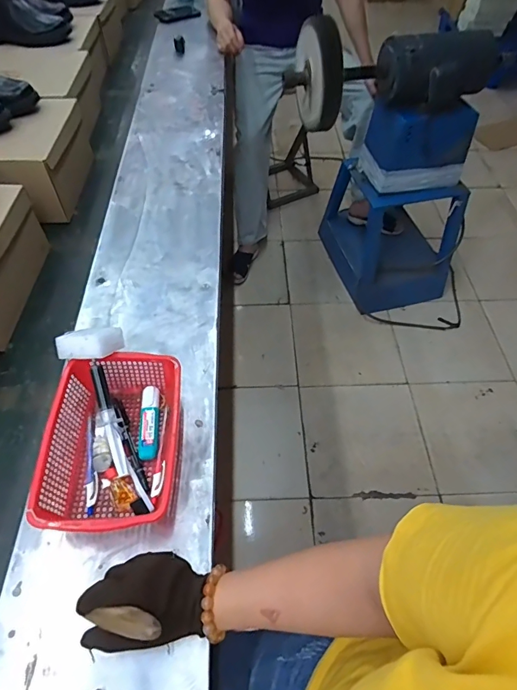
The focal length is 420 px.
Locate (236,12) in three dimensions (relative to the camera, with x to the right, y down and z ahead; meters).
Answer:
(-0.076, -1.177, 1.516)

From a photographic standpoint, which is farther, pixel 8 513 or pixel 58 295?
pixel 58 295

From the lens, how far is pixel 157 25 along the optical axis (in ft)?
4.742

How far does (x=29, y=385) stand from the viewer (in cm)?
64.0

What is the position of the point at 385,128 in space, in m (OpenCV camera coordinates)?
(0.400, -0.680, 1.334)

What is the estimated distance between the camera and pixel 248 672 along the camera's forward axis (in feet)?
1.655

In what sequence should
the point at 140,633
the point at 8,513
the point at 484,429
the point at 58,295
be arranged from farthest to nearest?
the point at 484,429 → the point at 58,295 → the point at 8,513 → the point at 140,633

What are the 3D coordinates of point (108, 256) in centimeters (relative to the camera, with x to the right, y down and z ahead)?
(-27.5, -16.1, 77.8)

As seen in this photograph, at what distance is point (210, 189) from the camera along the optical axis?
936 millimetres

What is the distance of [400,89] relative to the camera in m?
1.209

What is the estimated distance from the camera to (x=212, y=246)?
2.660ft

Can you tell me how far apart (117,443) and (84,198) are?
607mm

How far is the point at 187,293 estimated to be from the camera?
735 millimetres

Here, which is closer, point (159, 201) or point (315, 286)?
point (159, 201)

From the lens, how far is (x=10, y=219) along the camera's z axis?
68.1 centimetres

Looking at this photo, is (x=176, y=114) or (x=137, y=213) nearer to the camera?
(x=137, y=213)

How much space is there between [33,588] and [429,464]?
3.928 feet

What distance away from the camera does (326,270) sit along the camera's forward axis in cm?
182.3

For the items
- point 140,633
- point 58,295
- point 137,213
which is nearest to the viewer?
point 140,633

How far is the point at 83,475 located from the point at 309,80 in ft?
3.855

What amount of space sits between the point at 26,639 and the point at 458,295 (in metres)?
1.868

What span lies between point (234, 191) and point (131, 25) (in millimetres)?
636

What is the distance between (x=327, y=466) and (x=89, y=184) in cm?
103.1
